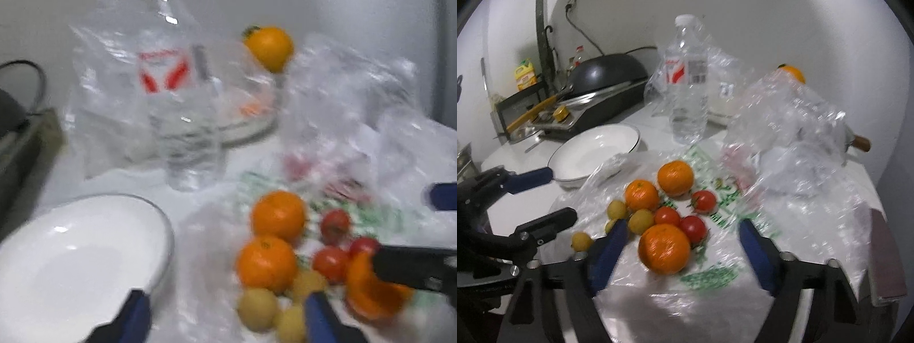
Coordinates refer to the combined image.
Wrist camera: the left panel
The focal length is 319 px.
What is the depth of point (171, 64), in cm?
25.9
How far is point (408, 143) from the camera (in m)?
0.261
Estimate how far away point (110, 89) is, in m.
0.329
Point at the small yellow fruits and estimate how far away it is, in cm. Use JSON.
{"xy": [258, 308], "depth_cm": 17.5}
